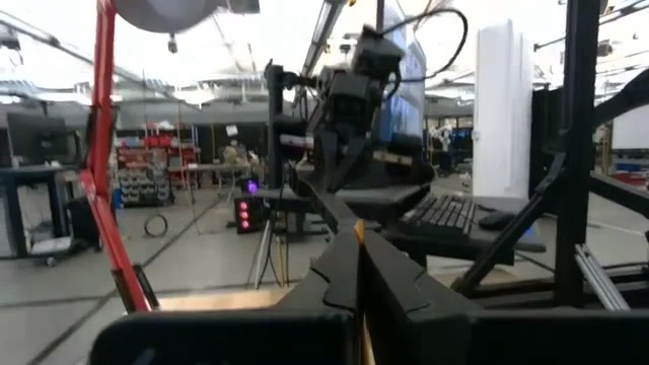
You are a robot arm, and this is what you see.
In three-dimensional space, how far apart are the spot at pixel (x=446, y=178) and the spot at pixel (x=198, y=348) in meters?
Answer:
4.90 meters
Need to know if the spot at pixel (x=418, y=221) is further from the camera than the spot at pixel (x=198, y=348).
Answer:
yes
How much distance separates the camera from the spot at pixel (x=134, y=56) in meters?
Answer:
4.51 meters
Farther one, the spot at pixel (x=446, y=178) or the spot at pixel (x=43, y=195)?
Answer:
the spot at pixel (x=446, y=178)
